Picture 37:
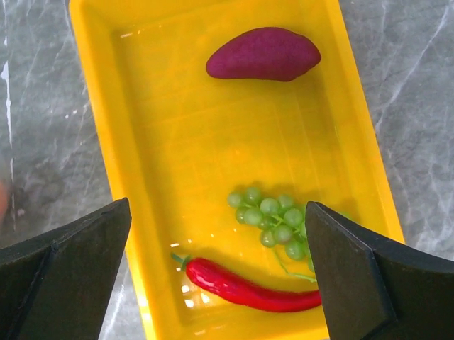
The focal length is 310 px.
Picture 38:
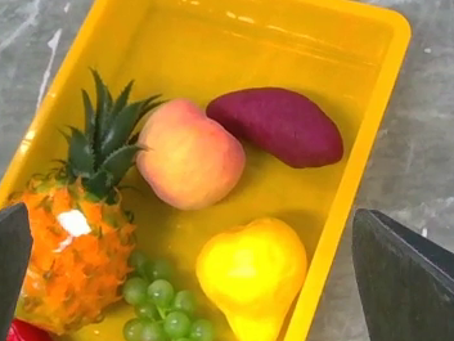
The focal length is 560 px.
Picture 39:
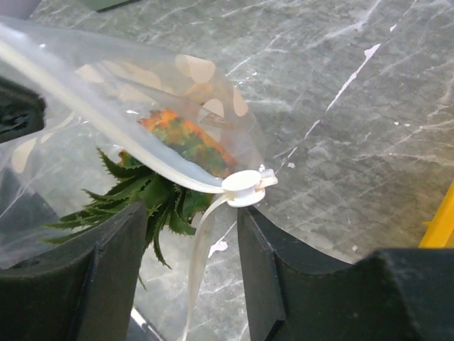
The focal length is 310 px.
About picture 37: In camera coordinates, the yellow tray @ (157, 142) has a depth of 34.5 cm.
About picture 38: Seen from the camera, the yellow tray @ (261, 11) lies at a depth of 45.9 cm.
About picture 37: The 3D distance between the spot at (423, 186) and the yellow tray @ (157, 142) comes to 29.6 cm.
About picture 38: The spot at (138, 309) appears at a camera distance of 40.7 cm.
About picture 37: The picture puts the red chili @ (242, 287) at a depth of 31.0 cm.
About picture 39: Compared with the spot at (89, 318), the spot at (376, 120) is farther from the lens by 28.6 cm.
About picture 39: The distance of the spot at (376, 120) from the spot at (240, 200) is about 29.3 cm.
